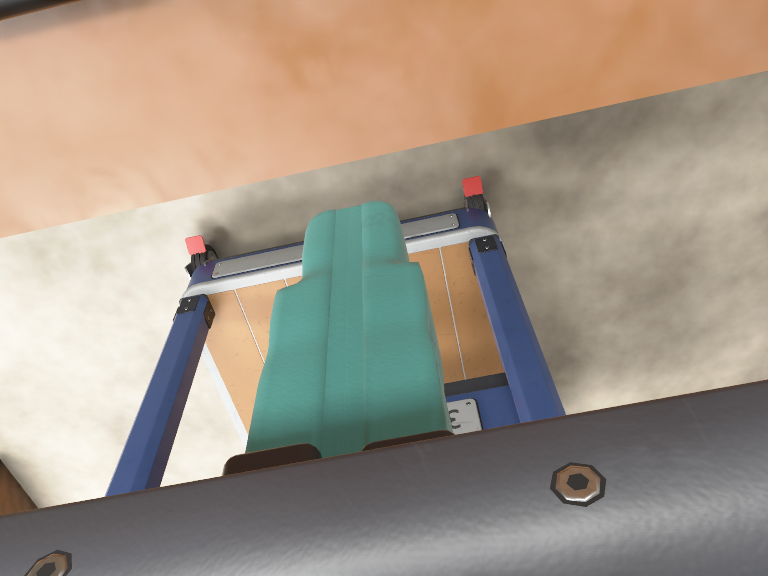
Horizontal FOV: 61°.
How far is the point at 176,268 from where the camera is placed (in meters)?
1.25

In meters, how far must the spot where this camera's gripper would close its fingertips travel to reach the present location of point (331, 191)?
1.04

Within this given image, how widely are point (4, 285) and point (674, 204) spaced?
1.27 metres

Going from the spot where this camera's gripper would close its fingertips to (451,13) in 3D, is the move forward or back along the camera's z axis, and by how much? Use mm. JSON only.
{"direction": "forward", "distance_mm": 98}

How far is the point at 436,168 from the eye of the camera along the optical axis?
1.16 m

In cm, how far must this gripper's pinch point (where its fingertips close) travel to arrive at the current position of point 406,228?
95.5

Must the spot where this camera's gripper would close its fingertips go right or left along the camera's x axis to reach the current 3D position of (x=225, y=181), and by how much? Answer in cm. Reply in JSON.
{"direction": "left", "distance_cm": 6.3}

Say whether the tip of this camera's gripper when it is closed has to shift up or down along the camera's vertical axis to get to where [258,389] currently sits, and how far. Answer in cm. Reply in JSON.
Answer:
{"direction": "down", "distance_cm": 2.6}

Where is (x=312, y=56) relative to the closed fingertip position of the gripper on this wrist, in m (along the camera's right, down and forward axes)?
(-0.022, -0.080, 0.105)

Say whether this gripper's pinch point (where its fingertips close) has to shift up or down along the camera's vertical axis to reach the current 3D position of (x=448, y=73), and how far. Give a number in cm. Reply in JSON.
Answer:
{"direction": "up", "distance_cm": 7.5}

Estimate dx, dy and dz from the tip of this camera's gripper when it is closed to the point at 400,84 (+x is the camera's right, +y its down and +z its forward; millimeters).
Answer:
(12, -71, 112)

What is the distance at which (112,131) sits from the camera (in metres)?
0.27

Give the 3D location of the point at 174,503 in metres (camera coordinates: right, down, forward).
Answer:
(-0.021, 0.022, 0.067)

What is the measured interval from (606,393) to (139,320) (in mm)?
1012

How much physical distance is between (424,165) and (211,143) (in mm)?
909

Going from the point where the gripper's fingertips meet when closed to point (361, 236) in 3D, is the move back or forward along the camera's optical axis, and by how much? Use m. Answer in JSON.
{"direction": "back", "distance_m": 0.019}

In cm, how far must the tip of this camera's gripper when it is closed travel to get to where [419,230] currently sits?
94.1

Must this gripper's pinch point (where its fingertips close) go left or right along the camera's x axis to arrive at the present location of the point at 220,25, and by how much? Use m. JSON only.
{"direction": "left", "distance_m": 0.056}

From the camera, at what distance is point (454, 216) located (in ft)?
3.61

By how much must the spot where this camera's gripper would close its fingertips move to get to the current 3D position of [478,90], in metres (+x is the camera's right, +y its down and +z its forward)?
(0.044, -0.070, 0.115)
